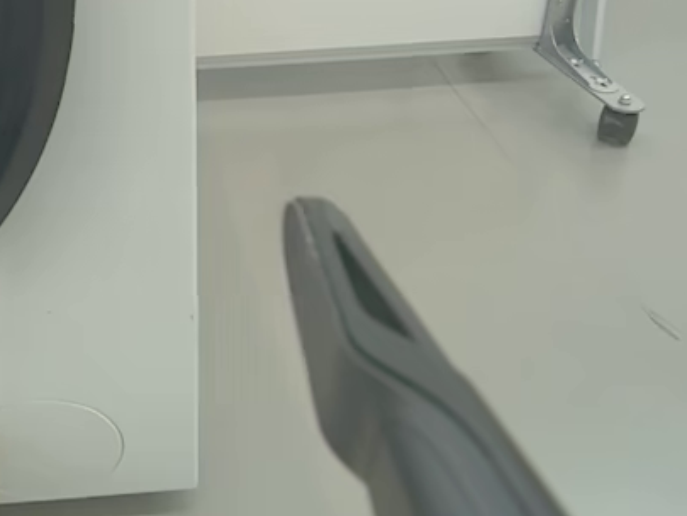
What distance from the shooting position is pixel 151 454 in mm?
577

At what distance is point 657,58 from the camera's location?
1.376m

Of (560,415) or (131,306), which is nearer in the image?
(131,306)

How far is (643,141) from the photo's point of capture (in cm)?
116.4

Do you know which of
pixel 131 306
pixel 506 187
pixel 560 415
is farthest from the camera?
pixel 506 187

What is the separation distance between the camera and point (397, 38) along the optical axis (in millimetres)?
1150

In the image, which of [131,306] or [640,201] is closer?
[131,306]

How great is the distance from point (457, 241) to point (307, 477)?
366 millimetres

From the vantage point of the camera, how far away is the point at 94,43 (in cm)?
38.4

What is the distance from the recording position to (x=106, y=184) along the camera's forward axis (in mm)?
434

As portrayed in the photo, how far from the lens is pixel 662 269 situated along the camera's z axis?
3.131ft

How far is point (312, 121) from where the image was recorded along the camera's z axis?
3.757 feet

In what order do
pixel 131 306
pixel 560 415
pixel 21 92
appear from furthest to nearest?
pixel 560 415, pixel 131 306, pixel 21 92

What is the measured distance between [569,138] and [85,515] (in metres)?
0.790

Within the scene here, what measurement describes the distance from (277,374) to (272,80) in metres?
0.589

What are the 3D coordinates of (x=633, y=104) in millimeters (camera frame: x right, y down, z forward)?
(329, -186, 1123)

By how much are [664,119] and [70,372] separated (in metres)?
0.935

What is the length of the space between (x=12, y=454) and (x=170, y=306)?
164 millimetres

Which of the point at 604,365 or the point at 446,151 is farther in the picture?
the point at 446,151

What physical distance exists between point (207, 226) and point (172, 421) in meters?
0.395

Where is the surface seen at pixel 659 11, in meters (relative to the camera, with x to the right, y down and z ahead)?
(0.488, -0.402, 1.522)

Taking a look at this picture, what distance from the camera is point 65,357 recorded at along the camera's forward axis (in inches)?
19.69

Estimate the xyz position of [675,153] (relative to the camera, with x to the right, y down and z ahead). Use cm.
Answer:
(38.1, -12.9, 114.9)
